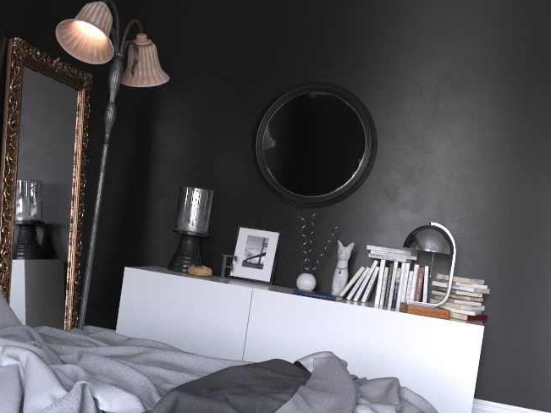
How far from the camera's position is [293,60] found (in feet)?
18.5

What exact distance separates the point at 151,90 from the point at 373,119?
1.74 meters

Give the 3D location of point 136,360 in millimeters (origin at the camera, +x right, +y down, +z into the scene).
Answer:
(-528, 587, 2809)

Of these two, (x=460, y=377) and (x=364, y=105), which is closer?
(x=460, y=377)

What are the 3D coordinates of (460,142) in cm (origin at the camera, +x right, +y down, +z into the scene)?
(129, -44, 533)

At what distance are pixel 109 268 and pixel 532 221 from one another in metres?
3.16

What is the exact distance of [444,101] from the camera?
17.6ft

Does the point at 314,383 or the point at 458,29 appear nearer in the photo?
the point at 314,383

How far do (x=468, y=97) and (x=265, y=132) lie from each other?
4.80 feet

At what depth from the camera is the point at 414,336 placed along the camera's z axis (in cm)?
467

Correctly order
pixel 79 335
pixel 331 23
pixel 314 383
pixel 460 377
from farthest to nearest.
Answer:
pixel 331 23 > pixel 460 377 > pixel 79 335 > pixel 314 383

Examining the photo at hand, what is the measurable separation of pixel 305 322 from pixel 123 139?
85.8 inches

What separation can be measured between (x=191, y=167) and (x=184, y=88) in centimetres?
62

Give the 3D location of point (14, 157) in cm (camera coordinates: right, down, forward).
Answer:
(-155, -29, 442)

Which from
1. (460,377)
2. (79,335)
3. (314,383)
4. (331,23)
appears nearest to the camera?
(314,383)

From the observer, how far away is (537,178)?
5199 millimetres

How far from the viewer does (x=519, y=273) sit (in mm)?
5184

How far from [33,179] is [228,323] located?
1556 millimetres

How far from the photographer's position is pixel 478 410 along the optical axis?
203 inches

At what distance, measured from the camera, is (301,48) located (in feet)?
18.5

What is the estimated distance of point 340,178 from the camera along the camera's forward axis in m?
5.47

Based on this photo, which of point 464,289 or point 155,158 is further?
point 155,158

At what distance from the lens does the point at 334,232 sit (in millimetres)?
5484
